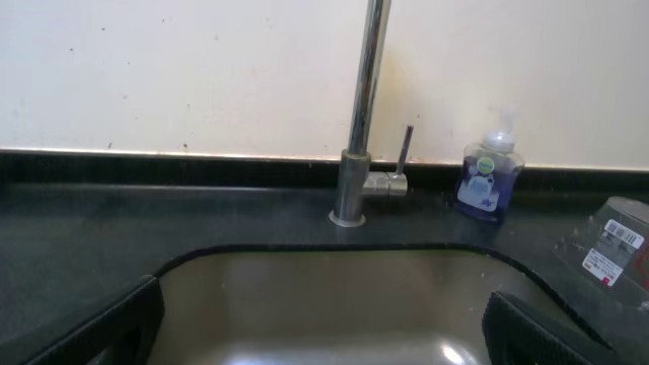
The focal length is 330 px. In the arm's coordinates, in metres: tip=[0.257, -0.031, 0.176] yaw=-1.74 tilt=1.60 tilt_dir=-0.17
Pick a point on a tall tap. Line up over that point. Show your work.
Tall tap: at (362, 122)
Where the gripper would land: below the image
Error right in the image ≈ 0.039 m
Error up in the image ≈ 0.293 m
Image right, in the arm's axes = (cos(yaw), sin(yaw)) = (cos(-1.74), sin(-1.74)) = (-0.168, -0.986)
Image up, in the arm's axes = (-sin(yaw), cos(yaw)) = (0.986, -0.168)
Move = error right × image right + error up × image up = 0.039 × (-0.168, -0.986) + 0.293 × (0.986, -0.168) = (0.282, -0.088) m
New position = tip + move = (0.257, -0.031) + (0.282, -0.088) = (0.539, -0.119) m
Length of the move = √(0.282² + (-0.088)²) = 0.295 m
Lined up to begin with (within 0.02 m)? 0.295 ≥ 0.02, so no
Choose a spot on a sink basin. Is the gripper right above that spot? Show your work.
Sink basin: at (335, 295)
Where the gripper would land: below the image
Error right in the image ≈ 0.017 m
Error up in the image ≈ 0.202 m
Image right, in the arm's axes = (cos(yaw), sin(yaw)) = (cos(-1.74), sin(-1.74)) = (-0.168, -0.986)
Image up, in the arm's axes = (-sin(yaw), cos(yaw)) = (0.986, -0.168)
Move = error right × image right + error up × image up = 0.017 × (-0.168, -0.986) + 0.202 × (0.986, -0.168) = (0.196, -0.051) m
New position = tip + move = (0.257, -0.031) + (0.196, -0.051) = (0.453, -0.082) m
Length of the move = √(0.196² + (-0.051)²) = 0.203 m
Lined up (within 0.02 m)? 0.203 ≥ 0.02, so no
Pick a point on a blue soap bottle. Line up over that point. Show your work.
Blue soap bottle: at (487, 176)
Where the gripper would land: below the image
Error right in the image ≈ 0.226 m
Error up in the image ≈ 0.350 m
Image right, in the arm's axes = (cos(yaw), sin(yaw)) = (cos(-1.74), sin(-1.74)) = (-0.168, -0.986)
Image up, in the arm's axes = (-sin(yaw), cos(yaw)) = (0.986, -0.168)
Move = error right × image right + error up × image up = 0.226 × (-0.168, -0.986) + 0.350 × (0.986, -0.168) = (0.307, -0.282) m
New position = tip + move = (0.257, -0.031) + (0.307, -0.282) = (0.564, -0.313) m
Length of the move = √(0.307² + (-0.282)²) = 0.417 m
Lined up to begin with (within 0.02 m)? 0.417 ≥ 0.02, so no
